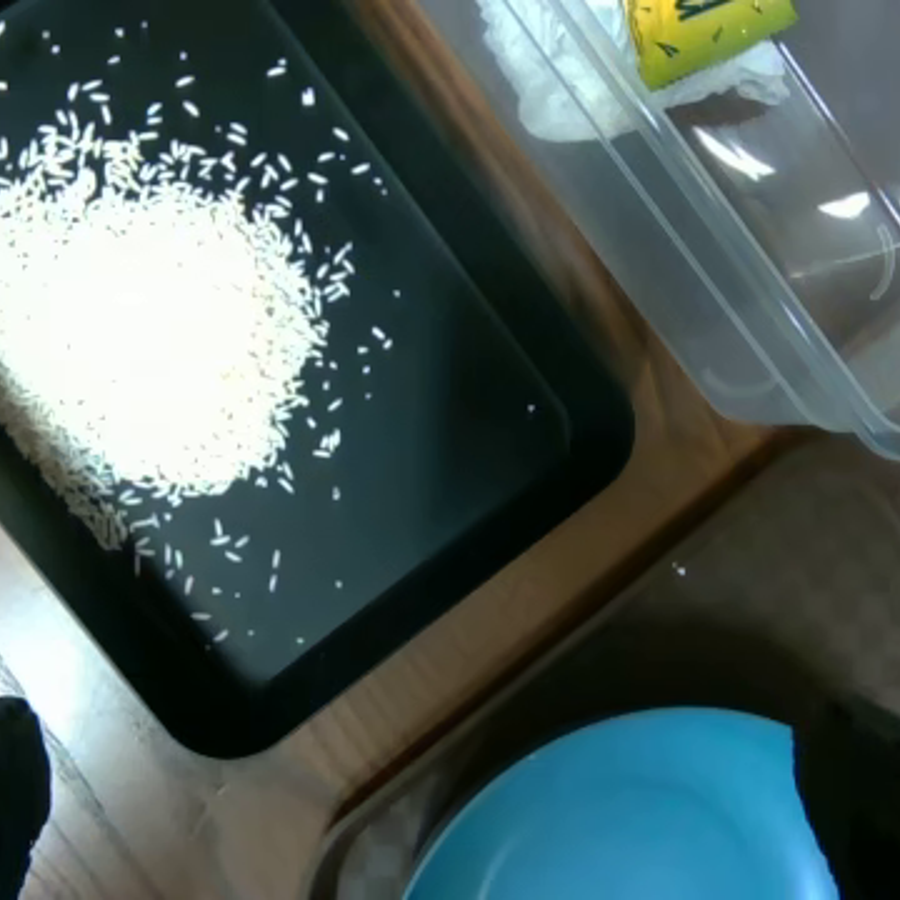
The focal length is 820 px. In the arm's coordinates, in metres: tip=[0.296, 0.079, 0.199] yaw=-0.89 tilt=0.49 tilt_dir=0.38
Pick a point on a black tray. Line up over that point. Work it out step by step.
Black tray: at (491, 433)
Spot straight below the gripper: (329, 548)
Offset right in the image ≈ 0.060 m
Offset up in the image ≈ 0.043 m
Image right, in the arm's axes = (cos(yaw), sin(yaw)) = (cos(-0.89), sin(-0.89)) = (0.629, -0.777)
Image up, in the arm's axes = (-sin(yaw), cos(yaw)) = (0.777, 0.629)
Move = offset right * image right + offset up * image up = 0.060 * (0.629, -0.777) + 0.043 * (0.777, 0.629) = (0.071, -0.020) m
Target = tip + move = (0.296, 0.079) + (0.071, -0.020) = (0.367, 0.059) m
Distance to move = sqrt(0.071^2 + (-0.020)^2) = 0.074 m
Already lined up (within 0.02 m)? 0.074 >= 0.02, so no
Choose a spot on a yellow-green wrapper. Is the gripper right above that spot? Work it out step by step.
Yellow-green wrapper: at (673, 48)
Spot straight below the gripper: (329, 548)
Offset right in the image ≈ 0.113 m
Offset up in the image ≈ 0.173 m
Image right, in the arm's axes = (cos(yaw), sin(yaw)) = (cos(-0.89), sin(-0.89)) = (0.629, -0.777)
Image up, in the arm's axes = (-sin(yaw), cos(yaw)) = (0.777, 0.629)
Move = offset right * image right + offset up * image up = 0.113 * (0.629, -0.777) + 0.173 * (0.777, 0.629) = (0.205, 0.021) m
Target = tip + move = (0.296, 0.079) + (0.205, 0.021) = (0.501, 0.100) m
Distance to move = sqrt(0.205^2 + 0.021^2) = 0.206 m
Lined up (within 0.02 m)? 0.206 >= 0.02, so no
